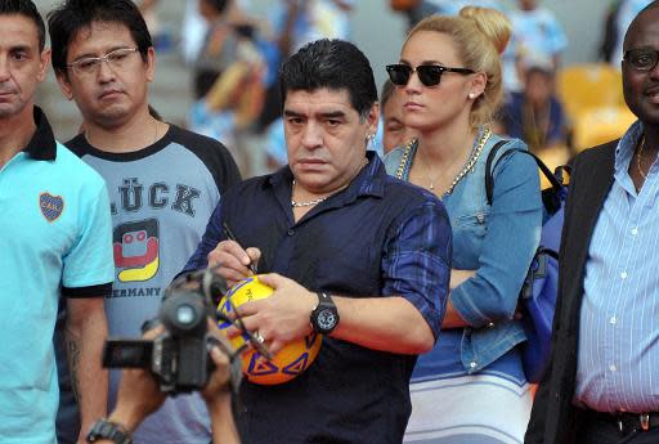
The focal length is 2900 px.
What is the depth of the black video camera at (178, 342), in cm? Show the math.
Endpoints: (191, 272), (191, 393)
Real size ≈ 27.9 cm
Size in the image = 393 - 272 = 121 px
Depth = focal length × real size / size in the image = 2900 × 27.9 / 121 = 668.7 cm
